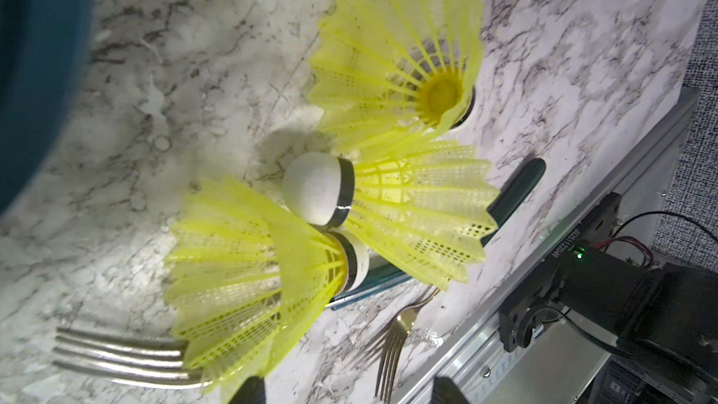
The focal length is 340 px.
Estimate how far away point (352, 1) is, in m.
0.122
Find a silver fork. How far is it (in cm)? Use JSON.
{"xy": [136, 362], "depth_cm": 12.8}
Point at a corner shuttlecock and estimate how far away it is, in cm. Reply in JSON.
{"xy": [411, 200], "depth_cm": 12.9}
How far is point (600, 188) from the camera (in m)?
0.353
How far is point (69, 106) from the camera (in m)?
0.092
